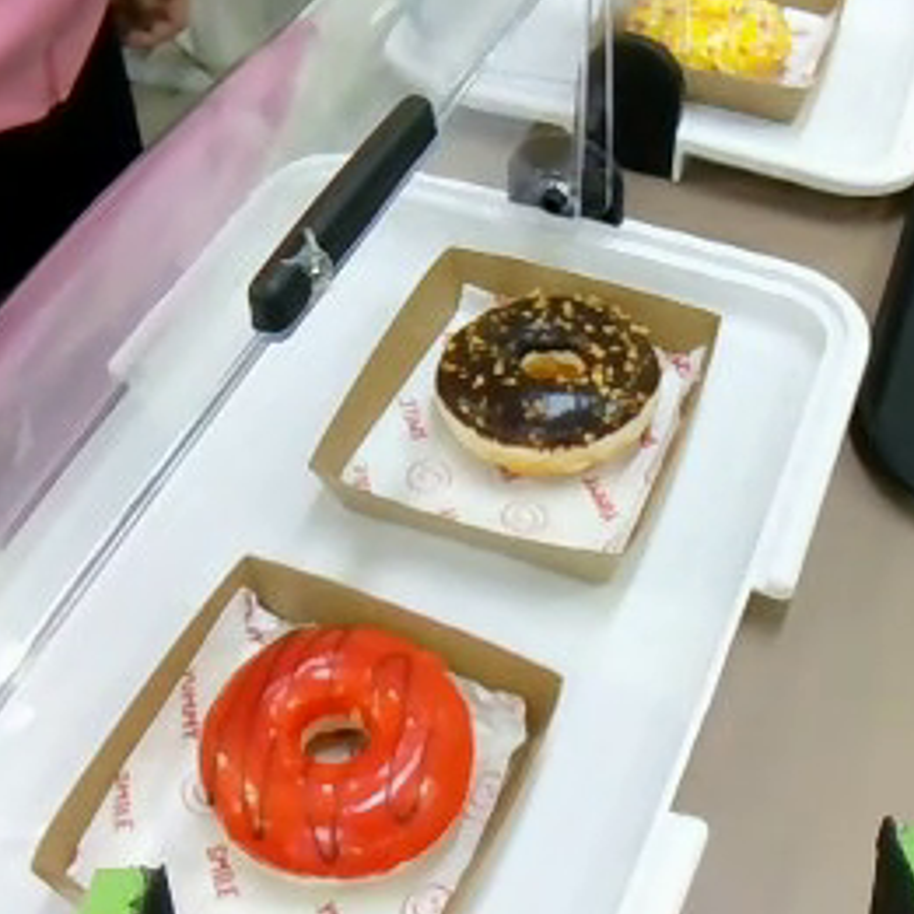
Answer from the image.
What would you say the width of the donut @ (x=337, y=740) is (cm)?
9.0 centimetres or so.

